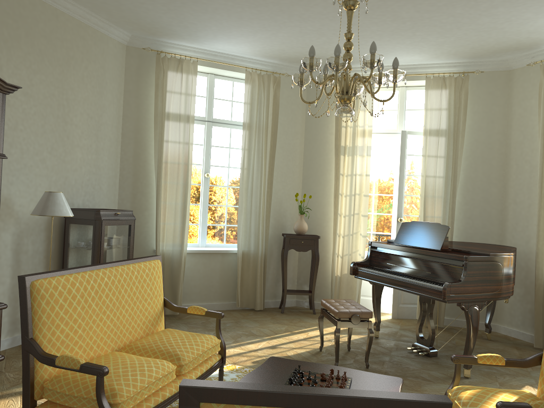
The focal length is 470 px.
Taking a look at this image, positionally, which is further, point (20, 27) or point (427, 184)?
point (427, 184)

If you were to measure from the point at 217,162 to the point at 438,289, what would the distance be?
378cm

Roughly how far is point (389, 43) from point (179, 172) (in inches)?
123

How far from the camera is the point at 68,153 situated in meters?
5.23

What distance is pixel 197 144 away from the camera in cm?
683

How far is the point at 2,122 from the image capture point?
387 cm

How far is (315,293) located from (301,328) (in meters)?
1.23

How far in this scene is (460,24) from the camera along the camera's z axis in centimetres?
511

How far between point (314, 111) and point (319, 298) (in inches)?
112

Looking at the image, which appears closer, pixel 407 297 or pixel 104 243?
pixel 104 243

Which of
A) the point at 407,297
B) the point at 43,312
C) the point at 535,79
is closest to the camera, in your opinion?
the point at 43,312

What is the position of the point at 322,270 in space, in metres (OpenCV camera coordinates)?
(0.76, 1.00, 7.09)

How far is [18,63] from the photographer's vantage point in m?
4.57

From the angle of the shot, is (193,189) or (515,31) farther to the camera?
(193,189)

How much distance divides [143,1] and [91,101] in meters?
1.33

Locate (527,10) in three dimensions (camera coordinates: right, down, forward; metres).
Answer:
(2.55, -1.93, 4.70)

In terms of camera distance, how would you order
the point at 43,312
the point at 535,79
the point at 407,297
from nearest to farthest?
the point at 43,312, the point at 535,79, the point at 407,297

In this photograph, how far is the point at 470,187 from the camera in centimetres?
642

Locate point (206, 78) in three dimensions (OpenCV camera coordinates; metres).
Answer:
(-0.95, -1.83, 6.87)

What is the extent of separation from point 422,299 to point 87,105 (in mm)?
4400

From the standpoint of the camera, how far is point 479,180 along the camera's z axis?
6382mm

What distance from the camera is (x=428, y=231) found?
500cm

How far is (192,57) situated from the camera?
6.27m
